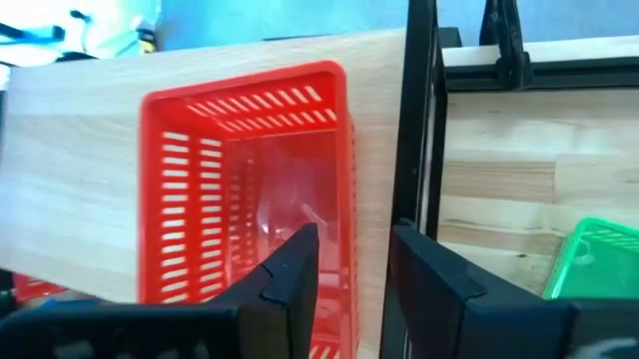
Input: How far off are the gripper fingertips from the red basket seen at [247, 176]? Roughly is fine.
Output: Roughly 12 centimetres.
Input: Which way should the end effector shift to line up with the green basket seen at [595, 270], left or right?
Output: Right.
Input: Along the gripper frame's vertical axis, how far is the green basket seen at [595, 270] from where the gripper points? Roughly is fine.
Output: Down 11 centimetres.
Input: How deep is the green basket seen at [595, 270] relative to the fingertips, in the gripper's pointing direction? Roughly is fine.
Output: Roughly 13 centimetres.
